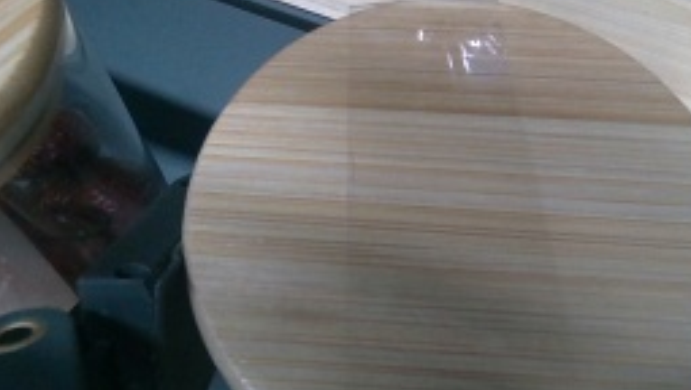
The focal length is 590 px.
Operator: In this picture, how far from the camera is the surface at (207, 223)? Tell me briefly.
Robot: Roughly 68 millimeters.
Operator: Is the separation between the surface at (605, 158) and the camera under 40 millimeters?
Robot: nope
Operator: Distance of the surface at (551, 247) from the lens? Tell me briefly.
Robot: Roughly 63 millimeters from the viewpoint.
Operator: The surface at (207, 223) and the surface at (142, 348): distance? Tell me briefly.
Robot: Around 16 millimeters.
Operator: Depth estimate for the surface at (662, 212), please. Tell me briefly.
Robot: Around 64 millimeters.
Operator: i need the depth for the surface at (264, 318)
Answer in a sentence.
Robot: The depth is 62 millimeters.
